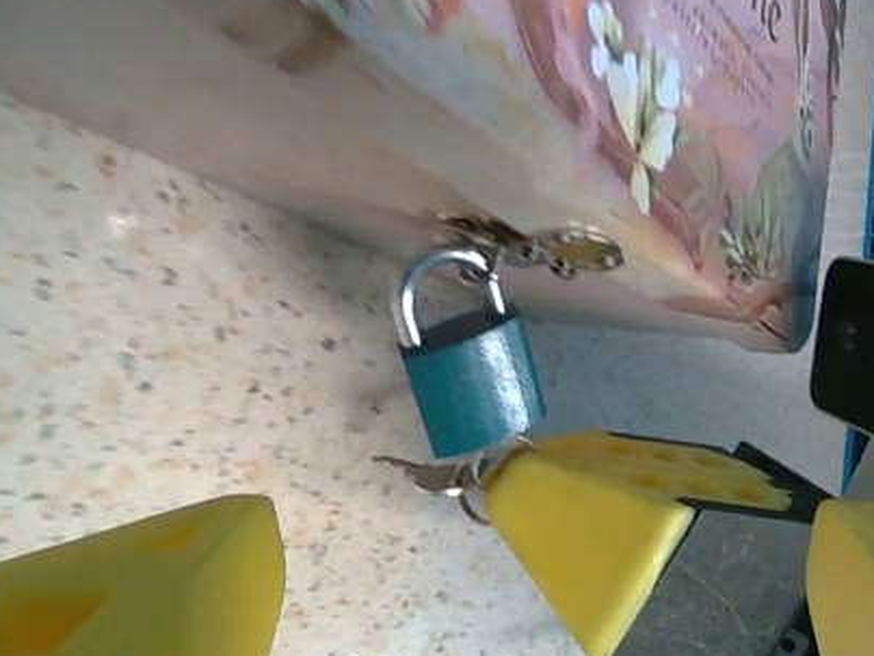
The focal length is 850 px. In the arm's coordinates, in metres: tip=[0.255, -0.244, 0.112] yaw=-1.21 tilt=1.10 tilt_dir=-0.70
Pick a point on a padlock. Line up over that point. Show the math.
Padlock: pixel (472, 373)
Spot straight below the gripper: (45, 420)
Offset right in the image ≈ 0.051 m
Offset up in the image ≈ 0.005 m
Image right, in the arm's axes = (cos(yaw), sin(yaw)) = (cos(-1.21), sin(-1.21)) = (0.353, -0.936)
Image up, in the arm's axes = (-sin(yaw), cos(yaw)) = (0.936, 0.353)
Move = offset right × image right + offset up × image up = 0.051 × (0.353, -0.936) + 0.005 × (0.936, 0.353) = (0.023, -0.046) m
Target = tip + move = (0.255, -0.244) + (0.023, -0.046) = (0.278, -0.290) m
Length of the move = √(0.023² + (-0.046)²) = 0.051 m
Lined up already (within 0.02 m)? 0.051 ≥ 0.02, so no
